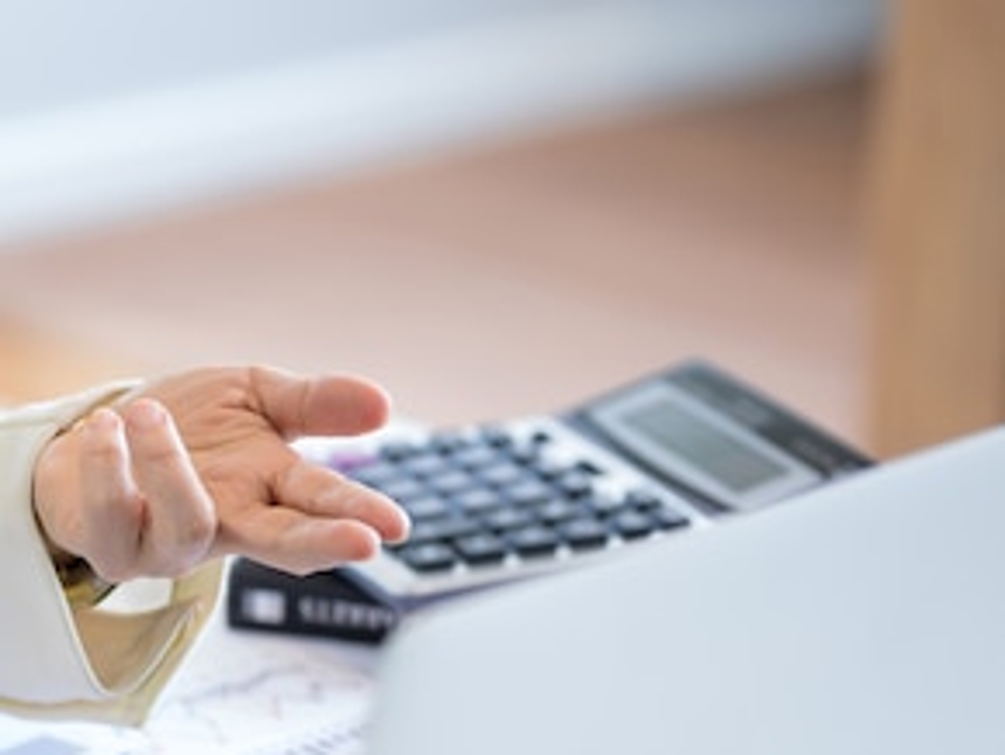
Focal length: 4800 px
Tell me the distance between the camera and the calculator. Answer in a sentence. The camera sees the calculator at a depth of 1.68 m.
